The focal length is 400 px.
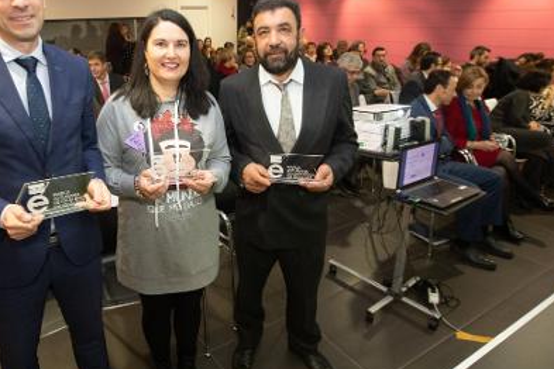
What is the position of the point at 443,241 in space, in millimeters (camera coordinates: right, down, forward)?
(1368, 471, 3723)

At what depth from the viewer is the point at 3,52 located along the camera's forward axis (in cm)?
118

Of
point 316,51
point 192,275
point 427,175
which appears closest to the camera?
point 192,275

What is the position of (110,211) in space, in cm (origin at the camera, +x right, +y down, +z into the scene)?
(-99, 16, 228)

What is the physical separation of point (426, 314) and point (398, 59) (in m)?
8.18

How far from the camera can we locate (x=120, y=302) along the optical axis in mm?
1981

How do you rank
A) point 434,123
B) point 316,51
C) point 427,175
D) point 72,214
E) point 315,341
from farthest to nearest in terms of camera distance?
point 316,51
point 434,123
point 427,175
point 315,341
point 72,214

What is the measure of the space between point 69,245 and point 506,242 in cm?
382

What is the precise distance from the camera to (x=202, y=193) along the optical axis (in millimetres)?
1661

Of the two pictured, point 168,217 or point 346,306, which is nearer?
point 168,217

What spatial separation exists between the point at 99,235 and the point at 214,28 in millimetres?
11525

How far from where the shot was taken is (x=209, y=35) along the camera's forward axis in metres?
11.8

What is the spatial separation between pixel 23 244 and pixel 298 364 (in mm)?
1676

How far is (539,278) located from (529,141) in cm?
192

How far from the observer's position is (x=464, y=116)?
3.92m

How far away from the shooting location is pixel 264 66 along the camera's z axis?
5.93 feet

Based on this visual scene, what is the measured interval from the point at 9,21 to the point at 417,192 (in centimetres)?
242

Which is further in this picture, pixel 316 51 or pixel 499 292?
pixel 316 51

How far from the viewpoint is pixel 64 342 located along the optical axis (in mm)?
2402

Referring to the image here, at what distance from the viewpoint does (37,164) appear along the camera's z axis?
1236mm

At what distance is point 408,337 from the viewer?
271 cm

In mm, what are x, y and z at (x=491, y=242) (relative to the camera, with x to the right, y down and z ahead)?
(1772, 482, 3796)
